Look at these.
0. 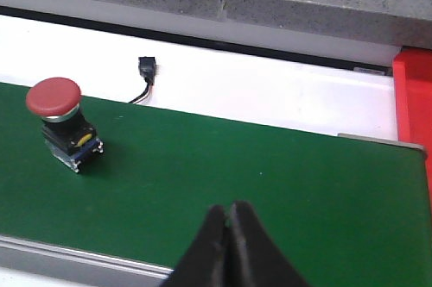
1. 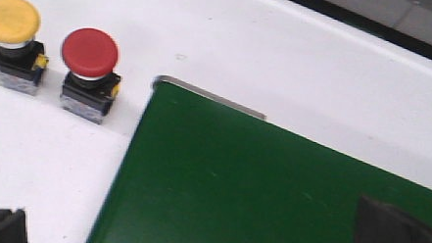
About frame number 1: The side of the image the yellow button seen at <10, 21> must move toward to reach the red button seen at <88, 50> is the right.
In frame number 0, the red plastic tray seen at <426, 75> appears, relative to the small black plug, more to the right.
